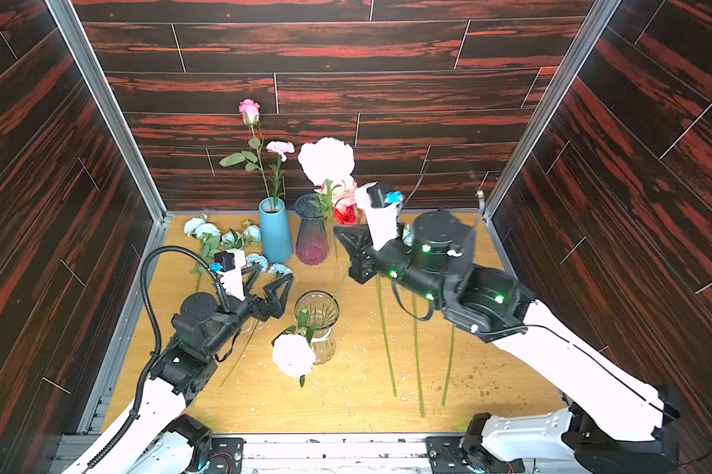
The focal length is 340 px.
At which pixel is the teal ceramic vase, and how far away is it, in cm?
(276, 241), 100.4 cm
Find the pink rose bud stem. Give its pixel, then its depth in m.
(249, 109), 0.861 m
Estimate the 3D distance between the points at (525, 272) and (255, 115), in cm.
92.5
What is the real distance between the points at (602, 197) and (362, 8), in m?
0.683
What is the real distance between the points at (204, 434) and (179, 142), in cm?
78.2
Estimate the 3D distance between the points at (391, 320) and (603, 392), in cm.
58.9
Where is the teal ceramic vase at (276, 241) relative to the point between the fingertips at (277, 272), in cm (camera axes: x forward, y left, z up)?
29.4, 2.9, 6.9
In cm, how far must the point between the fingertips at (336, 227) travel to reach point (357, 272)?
10.4
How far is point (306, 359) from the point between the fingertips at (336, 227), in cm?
22.0
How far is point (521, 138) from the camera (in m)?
1.011
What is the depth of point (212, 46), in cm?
82.1
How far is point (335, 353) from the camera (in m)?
0.896
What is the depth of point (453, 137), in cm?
101.5
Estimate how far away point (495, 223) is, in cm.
124.4
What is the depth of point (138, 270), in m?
1.129
